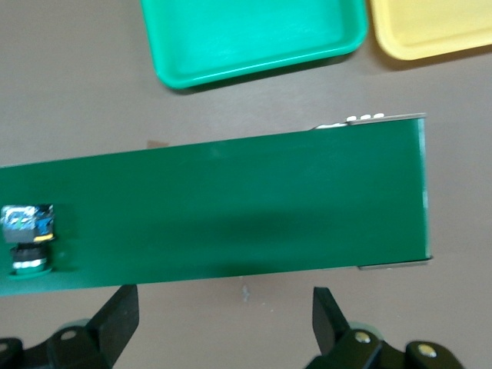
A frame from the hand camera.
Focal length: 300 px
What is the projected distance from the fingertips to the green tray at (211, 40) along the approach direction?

Approx. 23.3 centimeters.

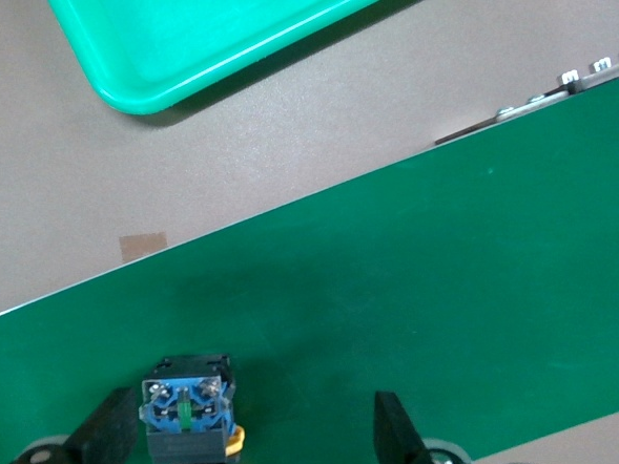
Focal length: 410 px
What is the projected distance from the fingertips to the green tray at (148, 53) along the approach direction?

Approx. 9.3 centimeters.

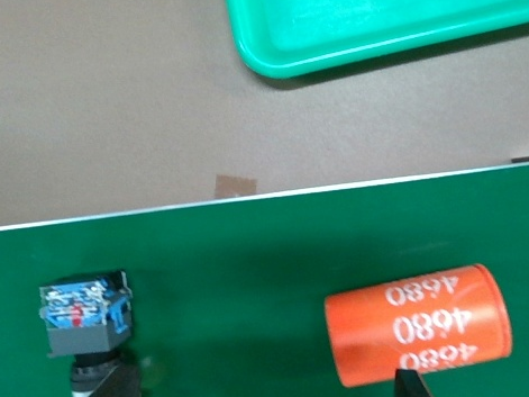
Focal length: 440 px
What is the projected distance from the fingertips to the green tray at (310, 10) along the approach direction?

Approx. 14.8 centimeters.

